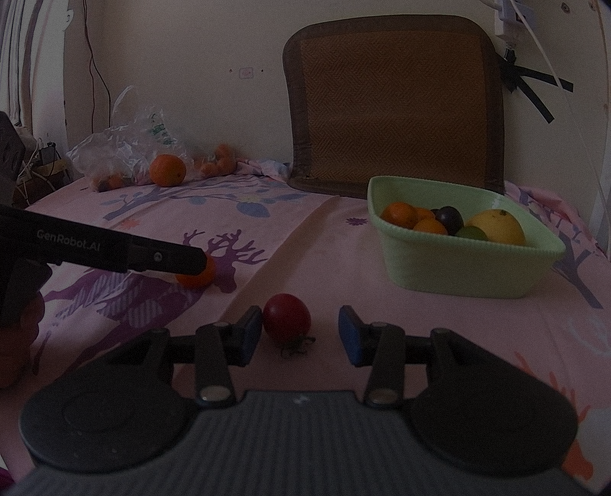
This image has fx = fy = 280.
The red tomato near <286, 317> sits 5.4 inches from the camera.
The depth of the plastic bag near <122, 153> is 19.7 inches.
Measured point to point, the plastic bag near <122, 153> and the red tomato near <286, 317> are 22.3 inches apart.
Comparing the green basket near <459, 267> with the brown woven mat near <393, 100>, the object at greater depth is the brown woven mat.
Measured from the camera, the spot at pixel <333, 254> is 9.9 inches away.
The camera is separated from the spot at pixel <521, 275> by 6.5 inches.
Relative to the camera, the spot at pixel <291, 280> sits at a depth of 8.6 inches.
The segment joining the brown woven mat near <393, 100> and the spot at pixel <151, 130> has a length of 19.4 inches.
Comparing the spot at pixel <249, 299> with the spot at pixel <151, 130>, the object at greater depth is the spot at pixel <151, 130>.
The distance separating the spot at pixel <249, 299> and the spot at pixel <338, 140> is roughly 15.2 inches.
